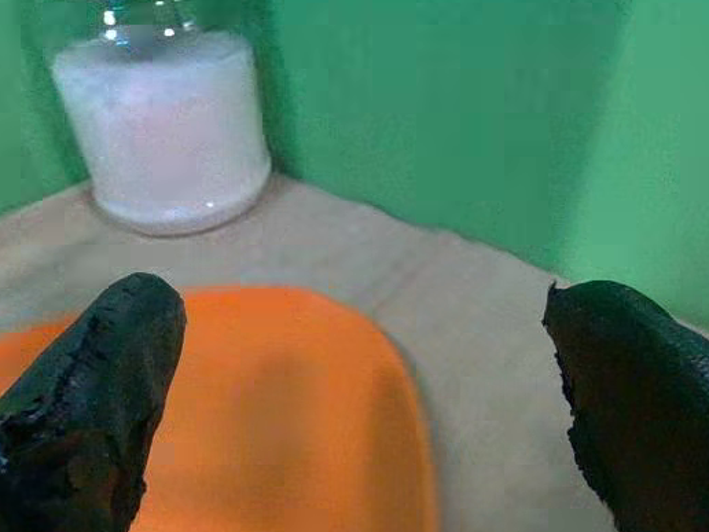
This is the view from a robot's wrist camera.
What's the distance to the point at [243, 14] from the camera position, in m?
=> 0.291m
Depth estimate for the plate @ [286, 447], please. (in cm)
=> 20.2cm
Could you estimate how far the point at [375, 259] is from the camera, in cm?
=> 29.4cm
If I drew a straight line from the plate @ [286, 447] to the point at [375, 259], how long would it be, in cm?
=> 12.1cm
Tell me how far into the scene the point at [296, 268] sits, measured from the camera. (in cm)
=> 29.2cm
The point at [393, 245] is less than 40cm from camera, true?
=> yes
